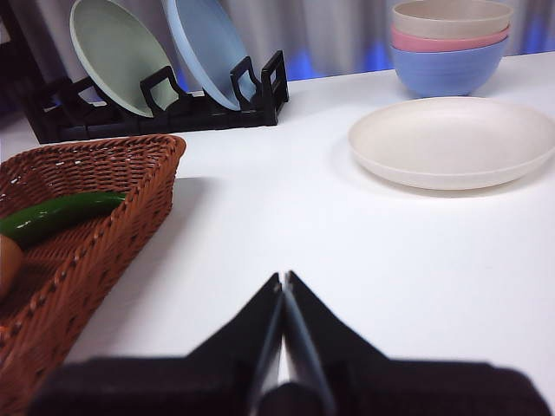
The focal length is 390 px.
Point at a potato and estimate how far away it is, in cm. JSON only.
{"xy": [6, 264], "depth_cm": 27.4}
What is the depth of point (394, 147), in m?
0.441
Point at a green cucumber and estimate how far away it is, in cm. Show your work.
Position in the image: (56, 216)
Edges: (56, 198), (69, 228)
Size in pixels = √((69 - 56)² + (228 - 198)²) = 33 px
Physical size ≈ 3.0 cm
Distance from the camera = focal length · physical size / size in pixels = 390 · 3.0 / 33 = 35.5 cm
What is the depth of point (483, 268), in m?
0.272
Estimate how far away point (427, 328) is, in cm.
23.8
